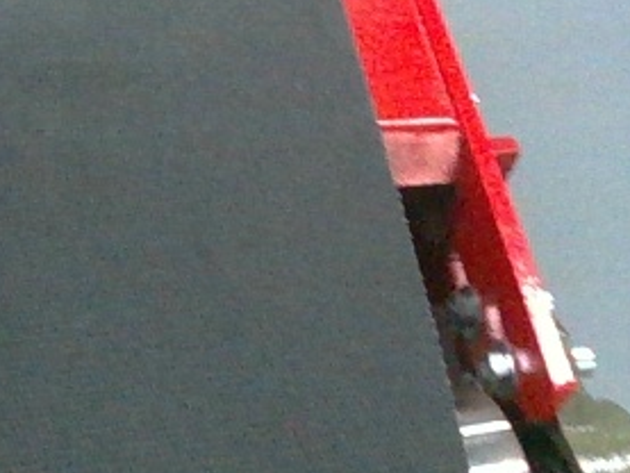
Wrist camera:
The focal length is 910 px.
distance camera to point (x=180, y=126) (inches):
11.9
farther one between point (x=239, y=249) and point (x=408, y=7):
point (x=408, y=7)
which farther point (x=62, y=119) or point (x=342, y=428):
point (x=62, y=119)
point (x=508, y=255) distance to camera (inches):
11.3
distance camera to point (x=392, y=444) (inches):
10.1
